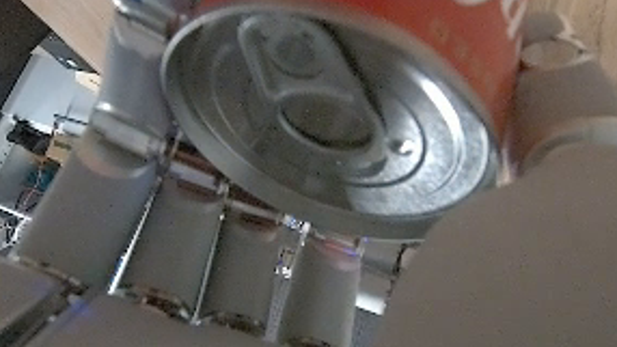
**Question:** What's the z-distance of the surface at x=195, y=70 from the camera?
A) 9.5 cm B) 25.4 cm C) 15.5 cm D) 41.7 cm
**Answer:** A

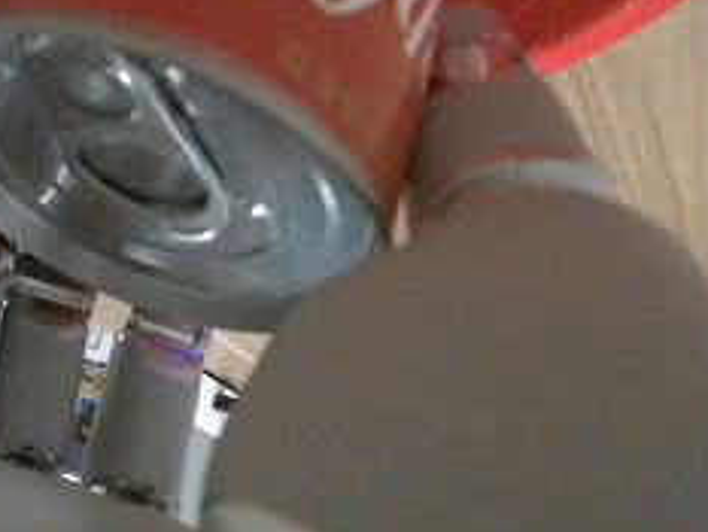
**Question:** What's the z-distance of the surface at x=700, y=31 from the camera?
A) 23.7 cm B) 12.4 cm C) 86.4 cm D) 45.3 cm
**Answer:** A

